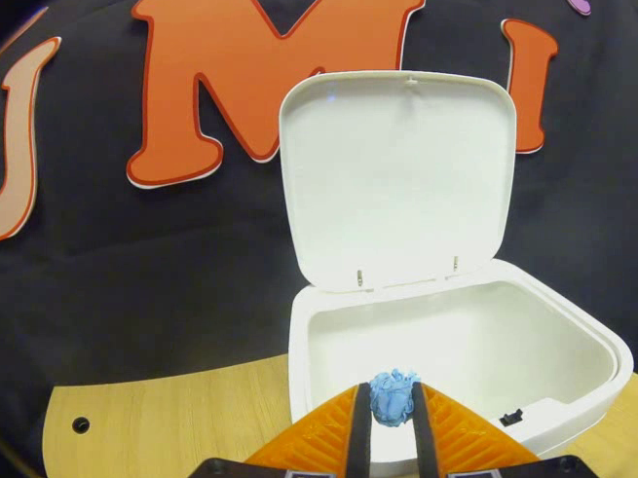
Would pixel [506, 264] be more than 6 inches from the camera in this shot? Yes
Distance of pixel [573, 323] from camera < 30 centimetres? Yes
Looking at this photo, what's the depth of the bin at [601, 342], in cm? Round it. 12 centimetres
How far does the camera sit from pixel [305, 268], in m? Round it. 0.24 metres
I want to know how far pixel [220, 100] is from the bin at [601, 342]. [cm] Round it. 41 centimetres
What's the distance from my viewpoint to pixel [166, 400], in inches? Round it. 18 inches
